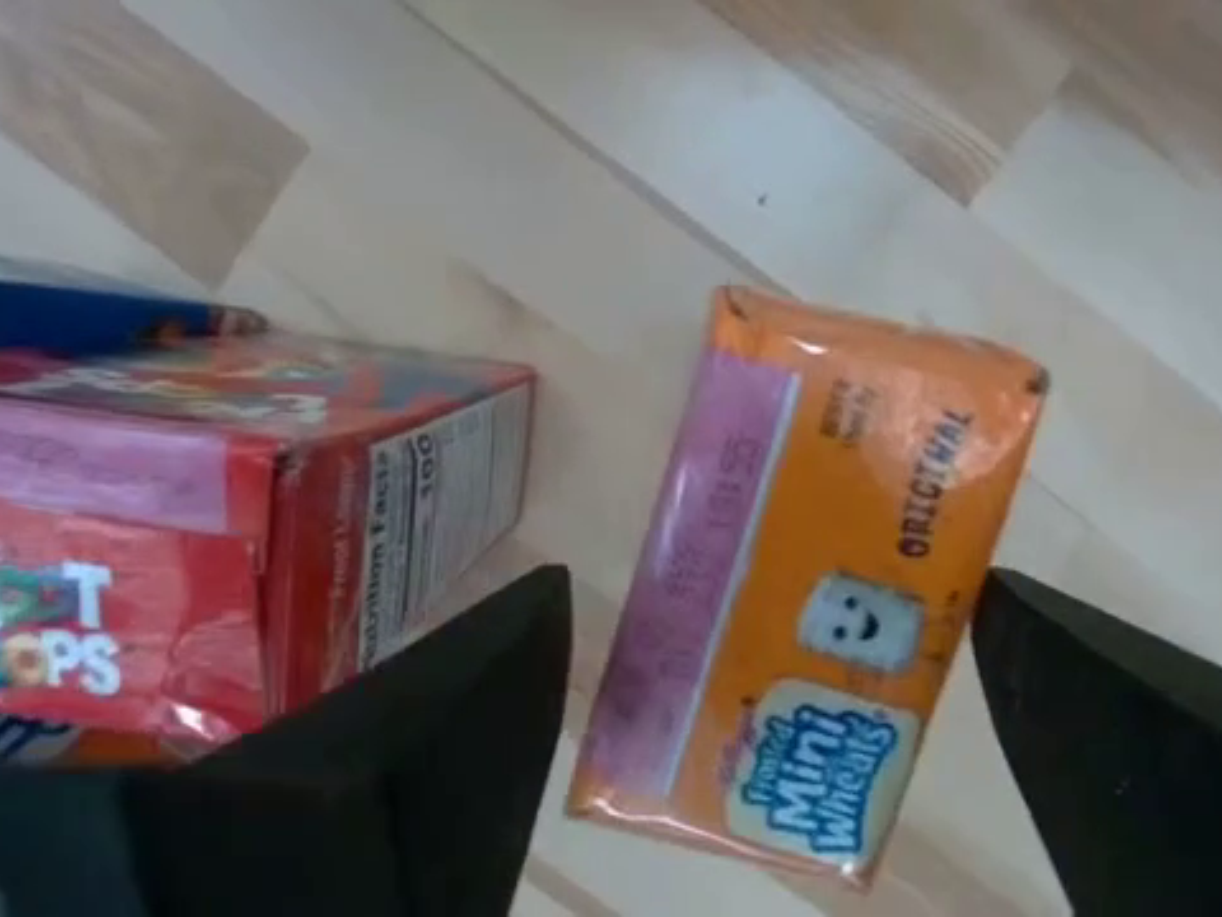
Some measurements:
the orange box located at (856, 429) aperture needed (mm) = 39
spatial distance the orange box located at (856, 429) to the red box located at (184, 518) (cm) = 8
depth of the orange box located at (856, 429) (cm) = 9
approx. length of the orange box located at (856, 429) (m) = 0.07
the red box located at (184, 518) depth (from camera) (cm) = 10
